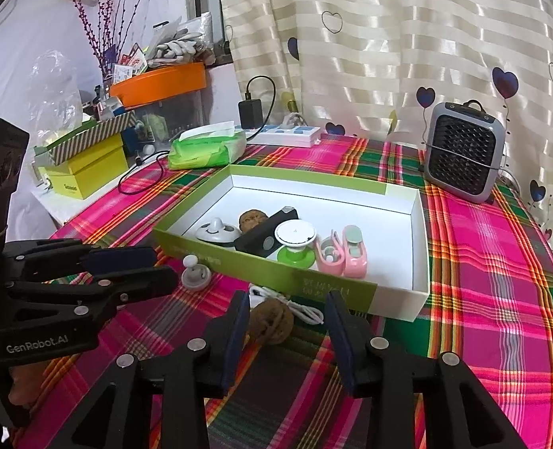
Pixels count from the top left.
lens-to-orange bin at pixel column 159, row 82 distance:
17.8 inches.
farther object (point column 317, row 431 | the green box at pixel column 243, row 262):
The green box at pixel column 243, row 262.
the grey-white knob at pixel column 195, row 275 distance to camera:
7.4 inches.
camera range to point column 337, row 315:
3.7 inches.
point column 116, row 180 compared to point column 318, row 408, nearer:
Point column 318, row 408.
